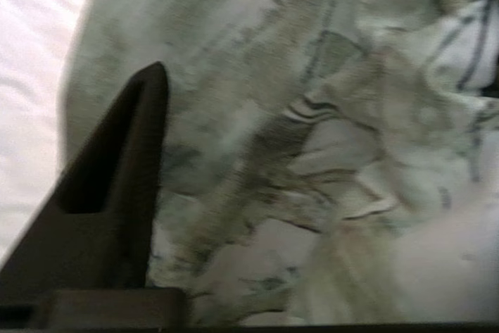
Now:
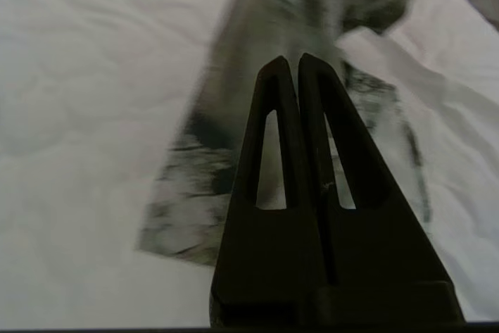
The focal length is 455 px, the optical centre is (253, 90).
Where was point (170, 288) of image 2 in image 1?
out of view
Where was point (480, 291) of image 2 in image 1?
out of view
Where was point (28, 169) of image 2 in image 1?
out of view
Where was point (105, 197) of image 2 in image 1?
out of view
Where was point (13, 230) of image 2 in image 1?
out of view
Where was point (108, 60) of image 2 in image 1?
out of view
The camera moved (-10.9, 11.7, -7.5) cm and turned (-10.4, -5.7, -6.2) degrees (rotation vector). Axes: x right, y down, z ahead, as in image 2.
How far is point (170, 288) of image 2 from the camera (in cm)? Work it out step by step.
Match in image 1: out of view, so can't triangulate
Depth: about 35.9 cm
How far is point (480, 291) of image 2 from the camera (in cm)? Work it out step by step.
Match in image 1: out of view, so can't triangulate
Depth: about 41.9 cm
